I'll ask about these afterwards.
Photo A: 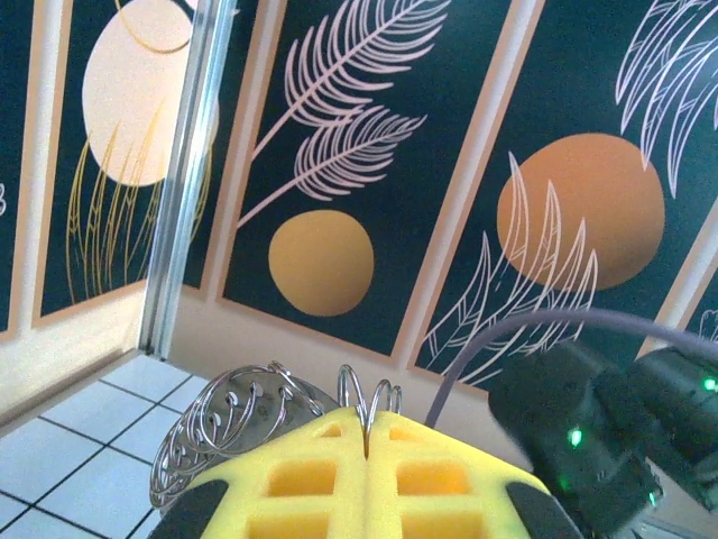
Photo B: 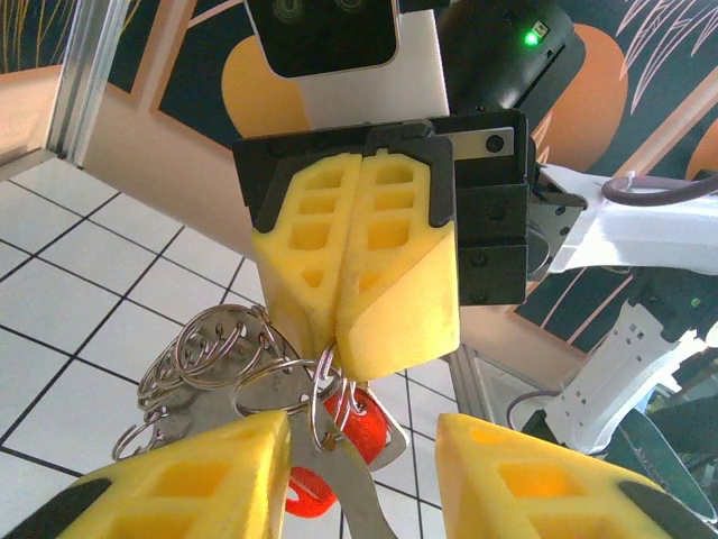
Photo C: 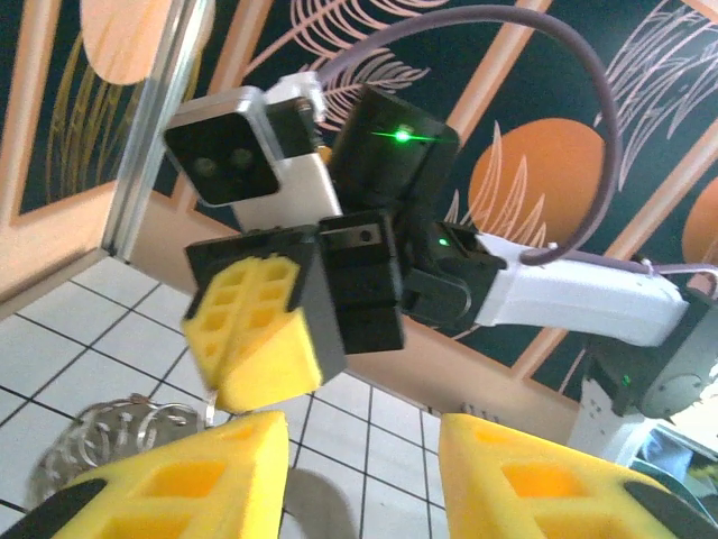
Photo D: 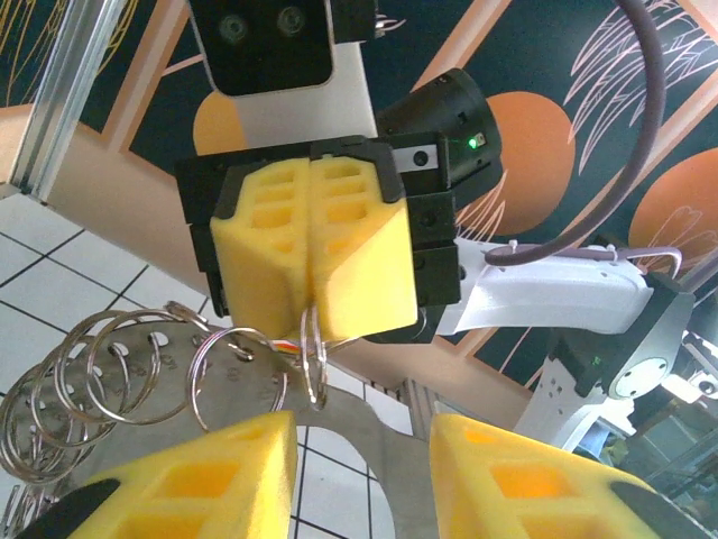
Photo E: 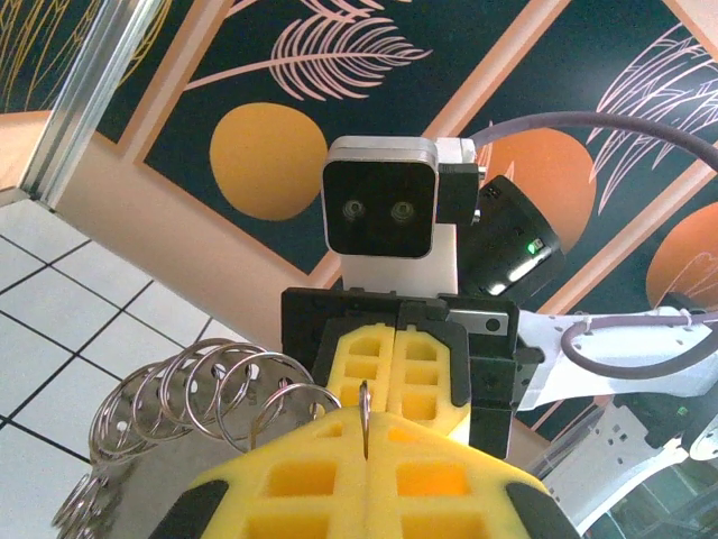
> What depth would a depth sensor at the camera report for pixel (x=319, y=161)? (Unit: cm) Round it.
From the lens, pixel (x=319, y=161) is about 67cm away.
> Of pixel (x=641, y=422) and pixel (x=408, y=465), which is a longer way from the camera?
Of the pair pixel (x=641, y=422) and pixel (x=408, y=465), the one farther out is pixel (x=641, y=422).
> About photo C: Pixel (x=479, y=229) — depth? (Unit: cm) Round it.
The photo places pixel (x=479, y=229) at a depth of 75cm.
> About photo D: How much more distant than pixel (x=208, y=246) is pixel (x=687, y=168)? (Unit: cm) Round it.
Along the optical axis, pixel (x=687, y=168) lies beyond pixel (x=208, y=246) by 54cm.
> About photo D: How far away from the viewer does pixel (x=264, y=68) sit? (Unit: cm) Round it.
The distance between the camera and pixel (x=264, y=68) comes out to 15cm.
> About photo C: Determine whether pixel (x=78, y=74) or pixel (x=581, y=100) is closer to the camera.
Between pixel (x=78, y=74) and pixel (x=581, y=100), the one more in the foreground is pixel (x=78, y=74).
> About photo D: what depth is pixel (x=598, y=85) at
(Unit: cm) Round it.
Pixel (x=598, y=85) sits 65cm from the camera.
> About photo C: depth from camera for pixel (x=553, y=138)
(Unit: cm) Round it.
Pixel (x=553, y=138) appears at a camera distance of 68cm.
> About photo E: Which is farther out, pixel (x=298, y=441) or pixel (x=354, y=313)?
Given pixel (x=298, y=441) and pixel (x=354, y=313), the farther one from the lens is pixel (x=354, y=313).
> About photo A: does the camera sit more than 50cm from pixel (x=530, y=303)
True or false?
true
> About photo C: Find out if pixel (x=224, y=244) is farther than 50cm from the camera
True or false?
false
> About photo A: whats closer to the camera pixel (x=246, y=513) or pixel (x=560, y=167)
Depth-wise, of pixel (x=246, y=513) and pixel (x=560, y=167), the nearer is pixel (x=246, y=513).
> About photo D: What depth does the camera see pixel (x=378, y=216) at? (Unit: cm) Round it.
Measured from the camera, pixel (x=378, y=216) is 11cm away.
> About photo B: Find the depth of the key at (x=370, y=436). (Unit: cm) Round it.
By my estimate, the key at (x=370, y=436) is 11cm from the camera.
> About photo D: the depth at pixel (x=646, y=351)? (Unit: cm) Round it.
Relative to the camera, pixel (x=646, y=351) sits at a depth of 36cm.
